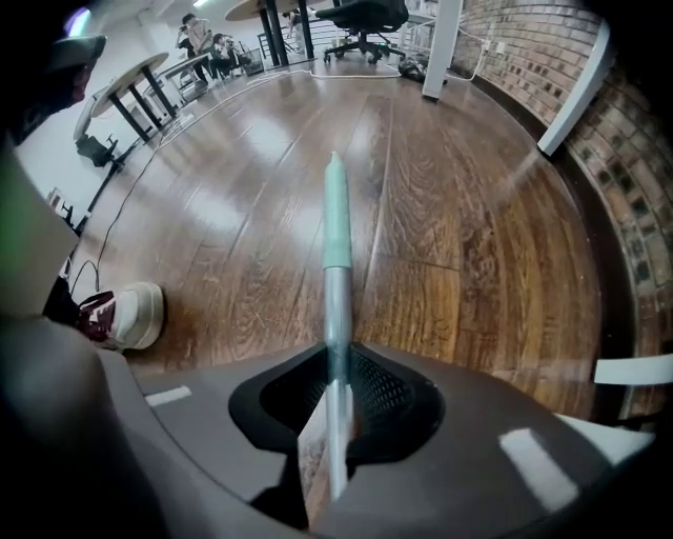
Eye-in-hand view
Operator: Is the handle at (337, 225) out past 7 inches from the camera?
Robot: No
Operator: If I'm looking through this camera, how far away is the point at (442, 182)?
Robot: About 19.1 centimetres
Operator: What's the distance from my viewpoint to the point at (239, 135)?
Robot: About 28.8 centimetres
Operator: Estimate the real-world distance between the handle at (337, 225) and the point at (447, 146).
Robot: About 29.9 centimetres
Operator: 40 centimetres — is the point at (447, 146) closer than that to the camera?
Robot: Yes
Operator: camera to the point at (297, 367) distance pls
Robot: About 7.3 centimetres
